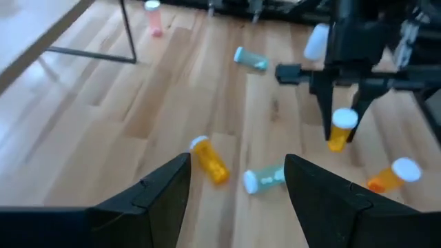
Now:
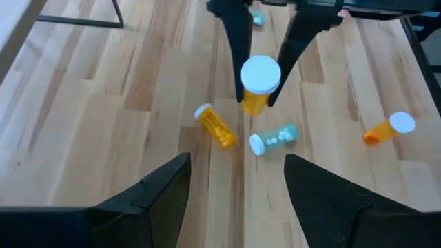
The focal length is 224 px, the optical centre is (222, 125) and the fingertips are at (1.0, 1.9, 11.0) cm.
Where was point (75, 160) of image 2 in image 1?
[65, 178]
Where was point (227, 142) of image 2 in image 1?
[220, 177]
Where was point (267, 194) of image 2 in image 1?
[256, 231]
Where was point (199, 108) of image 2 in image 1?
[195, 140]
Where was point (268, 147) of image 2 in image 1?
[262, 186]
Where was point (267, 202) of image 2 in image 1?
[256, 237]
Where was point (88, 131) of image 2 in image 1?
[84, 153]
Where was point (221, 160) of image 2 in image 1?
[213, 195]
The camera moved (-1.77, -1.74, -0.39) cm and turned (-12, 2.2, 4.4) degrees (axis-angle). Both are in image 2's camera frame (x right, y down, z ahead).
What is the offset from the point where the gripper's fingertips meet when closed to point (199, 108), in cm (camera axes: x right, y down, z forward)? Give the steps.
Same point in image 1: (195, 140)
Lens distortion: small
With the camera's turn undone = (195, 140) rotated by (12, -2.2, -4.4) degrees = (185, 95)
Disparity in x = 185 - 199 = -14 px
Pixels from centre = 185 - 222 = -37 px
Depth = (focal length · move right - pixels from centre · move ahead) / disparity = (224 · (-1.77) - (-37) · (-0.39)) / (-14) = (-396.48 - 14.43) / (-14) = -410.91 / (-14) = 29.4 cm
Right of the camera = (x - centre x) · depth / focal length = (199 - 222) · 29.4 / 224 = -3.0 cm
Down from the camera = (y - centre y) · depth / focal length = (108 - 125) · 29.4 / 224 = -2.2 cm
From the fingertips = (right, down, depth) - fingertips = (-3.0, -2.2, 29.4) - (1.0, 1.9, 11.0) = (-4.0, -4.1, 18.4) cm
If I closed now, would that point be between the fingertips? no
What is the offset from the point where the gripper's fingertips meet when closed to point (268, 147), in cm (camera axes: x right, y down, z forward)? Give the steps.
Same point in image 1: (262, 186)
Lens distortion: small
With the camera's turn undone = (262, 186) rotated by (12, -2.2, -4.4) degrees = (255, 135)
Disparity in x = 255 - 268 = -13 px
Pixels from centre = 255 - 222 = 33 px
Depth = (focal length · move right - pixels from centre · move ahead) / disparity = (224 · (-1.77) - 33 · (-0.39)) / (-13) = (-396.48 - (-12.87)) / (-13) = -383.61 / (-13) = 29.5 cm
Right of the camera = (x - centre x) · depth / focal length = (268 - 222) · 29.5 / 224 = 6.1 cm
Down from the camera = (y - centre y) · depth / focal length = (147 - 125) · 29.5 / 224 = 2.9 cm
From the fingertips = (right, down, depth) - fingertips = (6.1, 2.9, 29.5) - (1.0, 1.9, 11.0) = (5.1, 1.0, 18.5) cm
If I closed now, would that point be between the fingertips? no
